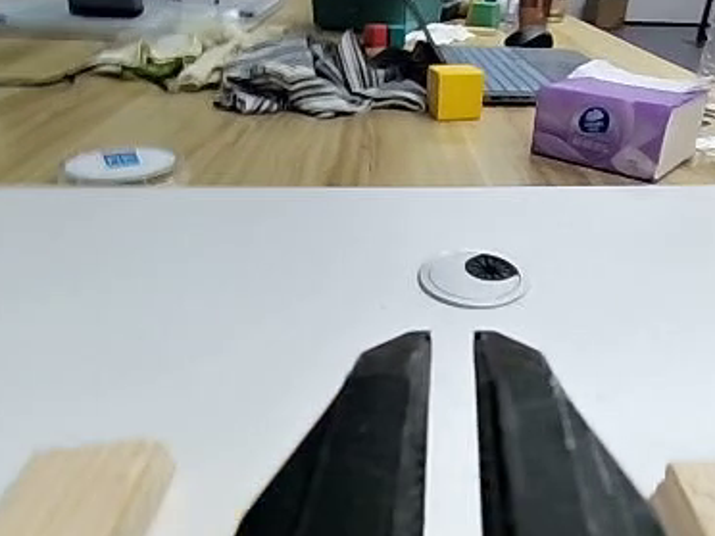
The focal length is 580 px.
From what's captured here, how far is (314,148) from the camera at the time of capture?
507 millimetres

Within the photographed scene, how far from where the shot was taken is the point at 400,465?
0.211 feet

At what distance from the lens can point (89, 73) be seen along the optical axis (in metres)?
0.728

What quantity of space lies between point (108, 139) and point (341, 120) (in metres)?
0.202

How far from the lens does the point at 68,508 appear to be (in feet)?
0.564

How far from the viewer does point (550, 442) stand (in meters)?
0.063

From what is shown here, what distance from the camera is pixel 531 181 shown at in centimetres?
44.7

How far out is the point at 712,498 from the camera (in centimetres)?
14.4

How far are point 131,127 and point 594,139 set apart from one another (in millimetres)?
403

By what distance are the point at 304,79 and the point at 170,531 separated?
1.636ft

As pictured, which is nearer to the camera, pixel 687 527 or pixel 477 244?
pixel 687 527

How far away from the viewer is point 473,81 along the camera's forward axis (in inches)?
22.91

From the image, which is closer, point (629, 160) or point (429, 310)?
point (429, 310)

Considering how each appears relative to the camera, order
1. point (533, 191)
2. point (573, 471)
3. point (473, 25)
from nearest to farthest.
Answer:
1. point (573, 471)
2. point (533, 191)
3. point (473, 25)

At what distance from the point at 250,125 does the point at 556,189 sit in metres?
0.298

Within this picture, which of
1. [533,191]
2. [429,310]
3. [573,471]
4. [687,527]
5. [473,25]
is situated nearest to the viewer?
[573,471]

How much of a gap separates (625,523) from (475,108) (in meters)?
0.577

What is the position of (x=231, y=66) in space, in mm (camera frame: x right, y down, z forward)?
(-127, -208, 634)

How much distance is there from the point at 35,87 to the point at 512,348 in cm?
72.2

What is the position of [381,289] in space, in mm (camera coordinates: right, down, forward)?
(12, 11, 288)

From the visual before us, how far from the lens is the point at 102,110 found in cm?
60.3

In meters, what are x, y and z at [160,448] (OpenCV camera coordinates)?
(-0.061, 0.057, 0.190)

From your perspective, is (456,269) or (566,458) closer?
(566,458)
